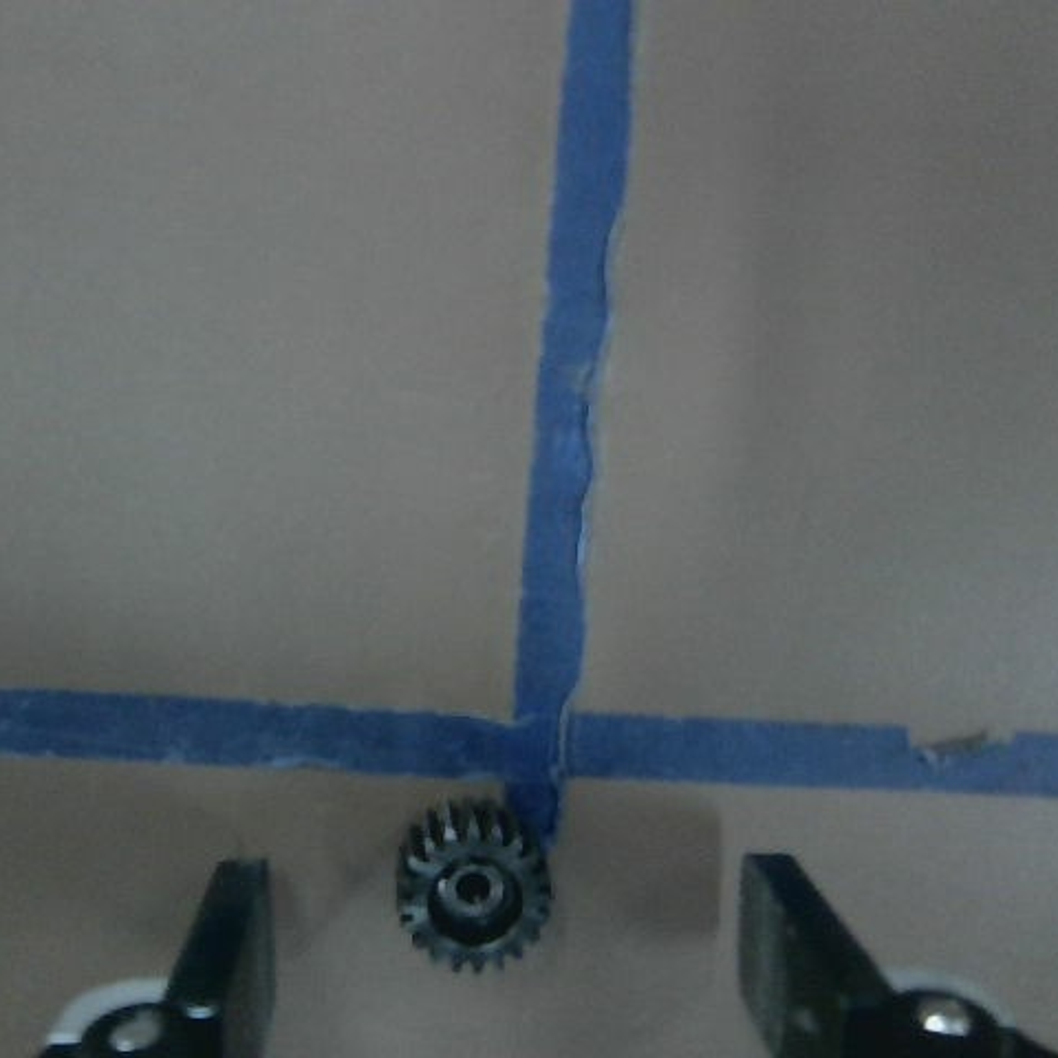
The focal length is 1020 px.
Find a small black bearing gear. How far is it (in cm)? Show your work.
Pixel: (472, 871)
Opposite edges: (474, 803), (474, 968)
Size in pixels = 968 - 803 = 165 px
Actual size ≈ 2.5 cm
Depth = focal length × actual size / size in pixels = 1020 × 2.5 / 165 = 15.5 cm
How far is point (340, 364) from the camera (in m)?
0.142
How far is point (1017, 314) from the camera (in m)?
0.145
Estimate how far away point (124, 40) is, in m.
0.135
